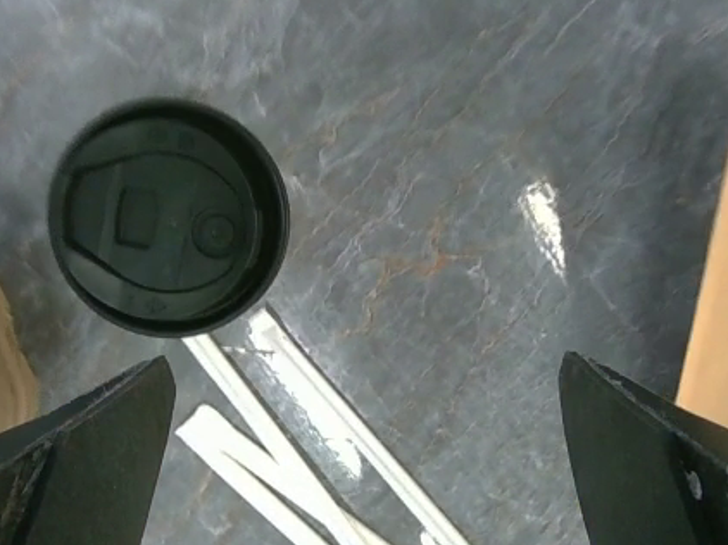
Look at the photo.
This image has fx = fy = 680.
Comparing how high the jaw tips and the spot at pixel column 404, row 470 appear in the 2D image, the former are higher.
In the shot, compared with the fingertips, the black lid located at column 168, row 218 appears higher.
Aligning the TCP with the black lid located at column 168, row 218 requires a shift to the left.
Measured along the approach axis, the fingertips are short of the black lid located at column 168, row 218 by 91 mm.
